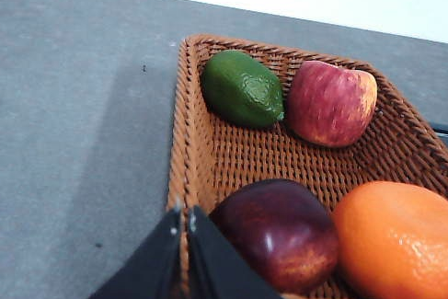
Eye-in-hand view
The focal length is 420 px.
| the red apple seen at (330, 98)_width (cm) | 6.9 |
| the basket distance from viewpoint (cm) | 33.3 |
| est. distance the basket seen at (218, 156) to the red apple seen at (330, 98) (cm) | 10.0 |
